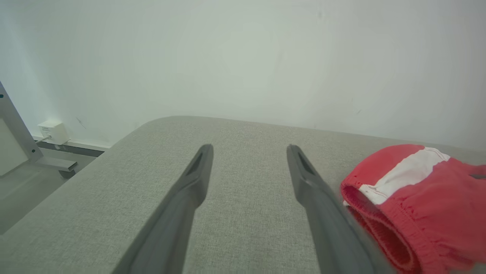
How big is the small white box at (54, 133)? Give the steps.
Physical span ≈ 11.7 cm
Endpoints: (48, 120), (59, 144)
Span in pixels = √((59 − 48)² + (144 − 120)²) = 26 px
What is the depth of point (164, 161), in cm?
30.2
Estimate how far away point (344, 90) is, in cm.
54.6
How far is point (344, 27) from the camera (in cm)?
47.0
